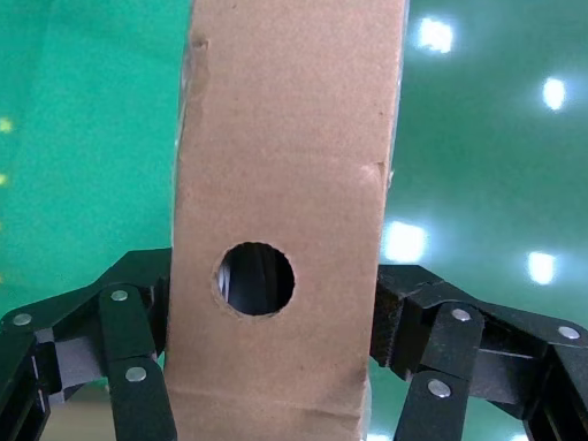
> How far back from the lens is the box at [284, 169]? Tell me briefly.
Maybe 0.118 m.
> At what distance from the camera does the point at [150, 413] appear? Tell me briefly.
Roughly 0.079 m from the viewpoint.
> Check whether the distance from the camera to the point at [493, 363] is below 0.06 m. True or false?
False.
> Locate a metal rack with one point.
The camera can't see the metal rack from here.
